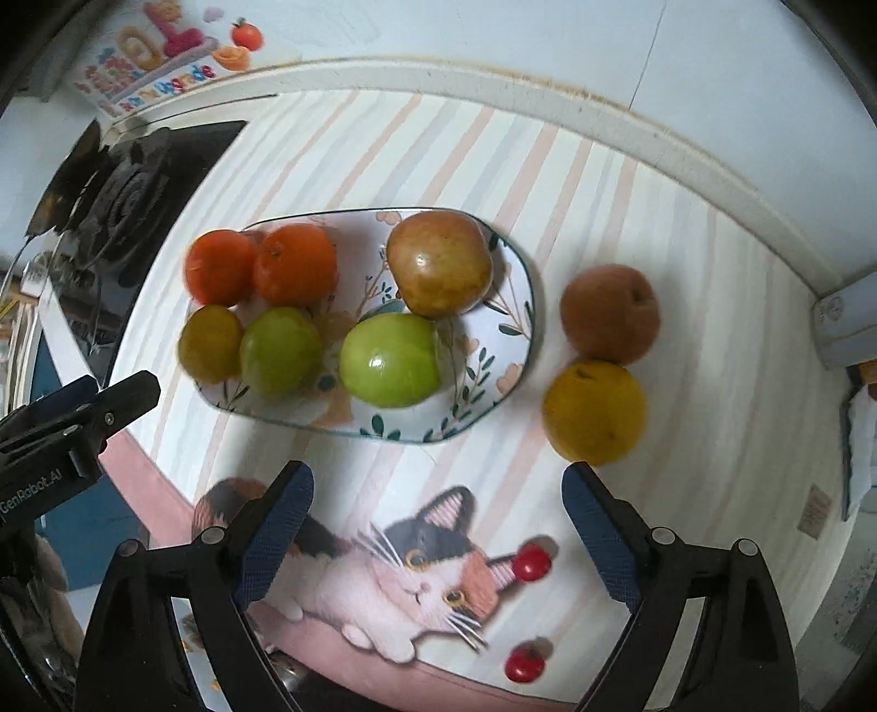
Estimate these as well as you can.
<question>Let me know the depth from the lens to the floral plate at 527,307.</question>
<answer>That's 196 mm.</answer>
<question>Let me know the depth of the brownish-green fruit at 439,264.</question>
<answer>That's 168 mm.</answer>
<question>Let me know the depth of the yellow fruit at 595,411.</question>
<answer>That's 155 mm.</answer>
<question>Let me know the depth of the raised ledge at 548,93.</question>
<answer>That's 211 mm.</answer>
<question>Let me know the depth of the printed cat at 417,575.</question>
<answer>That's 207 mm.</answer>
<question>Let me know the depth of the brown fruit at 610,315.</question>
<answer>That's 162 mm.</answer>
